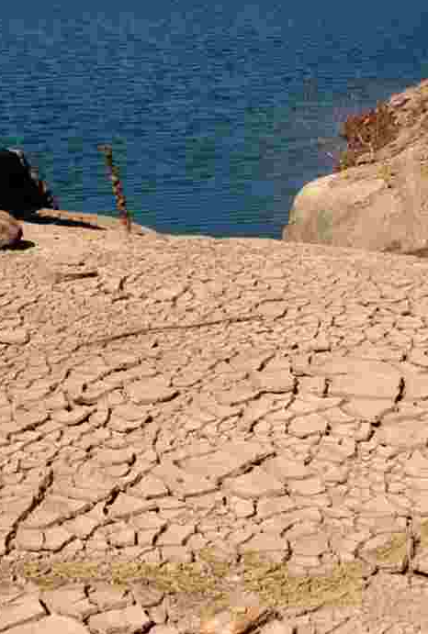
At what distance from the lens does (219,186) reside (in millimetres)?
13388

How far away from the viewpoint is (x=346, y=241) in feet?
29.5

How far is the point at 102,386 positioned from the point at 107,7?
2823 cm

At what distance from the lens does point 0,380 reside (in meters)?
4.25

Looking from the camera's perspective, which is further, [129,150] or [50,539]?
[129,150]

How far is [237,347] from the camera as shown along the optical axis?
4.45 m

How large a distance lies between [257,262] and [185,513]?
1965mm

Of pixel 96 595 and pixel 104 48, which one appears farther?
pixel 104 48

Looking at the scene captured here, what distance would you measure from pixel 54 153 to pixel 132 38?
36.0 ft

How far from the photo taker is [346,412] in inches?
158

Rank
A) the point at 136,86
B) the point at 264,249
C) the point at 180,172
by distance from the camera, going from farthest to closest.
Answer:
1. the point at 136,86
2. the point at 180,172
3. the point at 264,249

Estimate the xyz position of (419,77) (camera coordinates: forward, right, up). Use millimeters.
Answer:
(19067, 3294, 3848)

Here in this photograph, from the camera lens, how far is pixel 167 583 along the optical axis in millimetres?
3231

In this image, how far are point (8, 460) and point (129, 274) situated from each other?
4.82 feet

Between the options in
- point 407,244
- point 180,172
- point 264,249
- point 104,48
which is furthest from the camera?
point 104,48

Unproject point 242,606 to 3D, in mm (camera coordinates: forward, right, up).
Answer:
(3119, 77, -771)

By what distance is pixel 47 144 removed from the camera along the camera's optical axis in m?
15.3

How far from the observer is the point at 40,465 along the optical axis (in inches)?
148

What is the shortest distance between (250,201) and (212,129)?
3500 millimetres

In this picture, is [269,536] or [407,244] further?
[407,244]

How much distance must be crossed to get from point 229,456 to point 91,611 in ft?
2.73

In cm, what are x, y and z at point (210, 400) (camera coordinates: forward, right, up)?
(411, -1, -29)

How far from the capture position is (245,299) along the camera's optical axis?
15.9ft
